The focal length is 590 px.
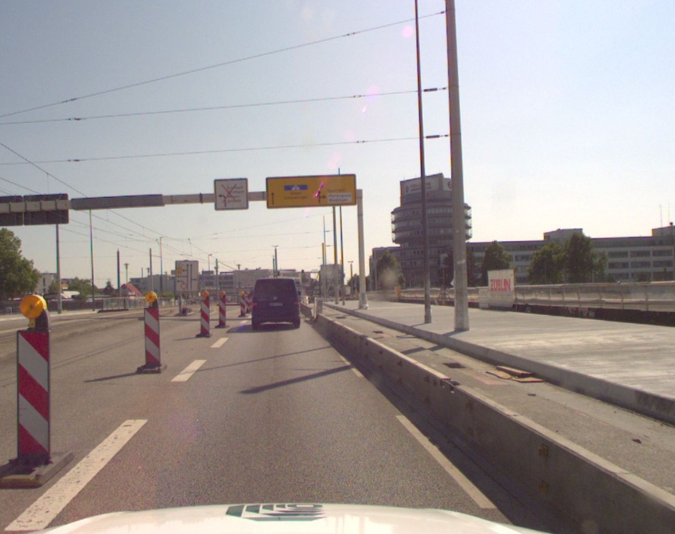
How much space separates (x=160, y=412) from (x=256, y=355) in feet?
20.1

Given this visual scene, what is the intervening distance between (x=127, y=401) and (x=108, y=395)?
50 cm

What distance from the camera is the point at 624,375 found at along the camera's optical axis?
8.80 meters

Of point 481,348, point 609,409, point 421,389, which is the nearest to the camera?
point 421,389

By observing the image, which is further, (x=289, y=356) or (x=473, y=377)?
(x=289, y=356)

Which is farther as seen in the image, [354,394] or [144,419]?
[354,394]

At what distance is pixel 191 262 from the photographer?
37345 millimetres

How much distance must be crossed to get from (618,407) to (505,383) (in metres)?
2.22

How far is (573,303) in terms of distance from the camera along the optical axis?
22562 mm

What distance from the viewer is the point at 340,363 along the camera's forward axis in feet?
38.6

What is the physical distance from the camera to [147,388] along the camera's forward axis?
8.80 m

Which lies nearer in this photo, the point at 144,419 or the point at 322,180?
the point at 144,419

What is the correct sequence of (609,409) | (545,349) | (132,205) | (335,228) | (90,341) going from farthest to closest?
(335,228) > (132,205) > (90,341) > (545,349) > (609,409)

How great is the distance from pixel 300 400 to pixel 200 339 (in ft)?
35.4

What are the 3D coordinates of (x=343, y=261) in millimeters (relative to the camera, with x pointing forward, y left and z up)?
(52854, -89, 490)

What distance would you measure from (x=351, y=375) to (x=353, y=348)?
2.53 m

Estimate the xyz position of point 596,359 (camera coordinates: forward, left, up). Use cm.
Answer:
(1052, -424, -153)

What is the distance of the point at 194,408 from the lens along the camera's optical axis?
7.31 metres

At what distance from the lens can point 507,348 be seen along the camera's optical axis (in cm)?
1253

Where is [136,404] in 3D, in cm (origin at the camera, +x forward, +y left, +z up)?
(751, 270, -179)

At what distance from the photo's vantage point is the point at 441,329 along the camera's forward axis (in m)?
18.2

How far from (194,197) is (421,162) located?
20213mm

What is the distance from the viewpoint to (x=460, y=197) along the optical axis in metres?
17.6
